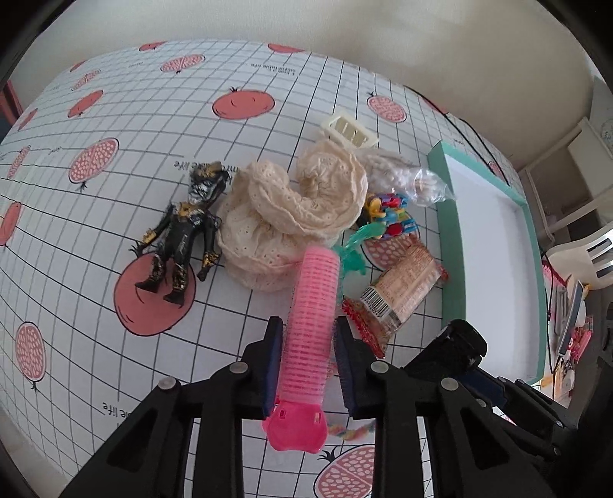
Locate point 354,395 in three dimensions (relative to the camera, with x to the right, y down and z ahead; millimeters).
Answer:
(16, 44, 68)

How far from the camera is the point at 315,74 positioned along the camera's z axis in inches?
10.19

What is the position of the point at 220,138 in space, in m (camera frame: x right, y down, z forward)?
(-0.081, -0.119, 0.191)

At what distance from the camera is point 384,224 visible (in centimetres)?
16.2

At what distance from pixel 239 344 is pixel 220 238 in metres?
0.072

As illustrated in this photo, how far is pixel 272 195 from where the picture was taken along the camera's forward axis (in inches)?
5.25

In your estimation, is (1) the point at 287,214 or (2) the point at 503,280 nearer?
(1) the point at 287,214

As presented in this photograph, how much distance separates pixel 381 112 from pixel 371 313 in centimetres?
27.1

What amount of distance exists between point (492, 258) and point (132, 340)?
37.5 cm

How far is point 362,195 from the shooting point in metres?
0.142

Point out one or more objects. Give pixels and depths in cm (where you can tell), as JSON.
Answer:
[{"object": "hair roller", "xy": [312, 317], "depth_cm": 11.1}, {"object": "lace cloth", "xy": [283, 214]}]

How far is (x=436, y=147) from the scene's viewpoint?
22.7 cm

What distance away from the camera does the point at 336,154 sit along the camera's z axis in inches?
5.78

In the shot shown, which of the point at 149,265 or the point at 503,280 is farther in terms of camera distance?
the point at 503,280

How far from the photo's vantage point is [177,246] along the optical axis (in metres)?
0.132

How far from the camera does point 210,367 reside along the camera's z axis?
0.452 feet

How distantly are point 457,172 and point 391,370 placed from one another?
0.982ft

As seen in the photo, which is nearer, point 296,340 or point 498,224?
point 296,340
